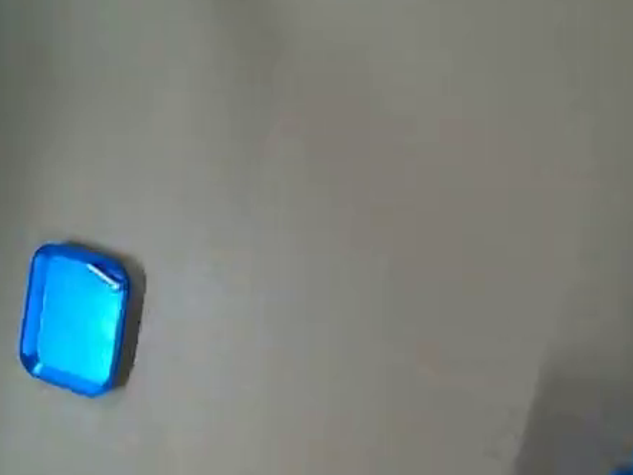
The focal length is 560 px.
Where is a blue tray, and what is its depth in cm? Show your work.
Pixel: (73, 325)
Edge pixels: (64, 386), (85, 248)
Size in the image = √((85 − 64)² + (386 − 248)²) = 140 px
Real size ≈ 11.2 cm
Distance = focal length × real size / size in the image = 560 × 11.2 / 140 = 44.8 cm
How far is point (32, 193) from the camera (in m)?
0.446
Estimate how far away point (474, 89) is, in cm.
33.4
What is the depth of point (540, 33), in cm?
32.0
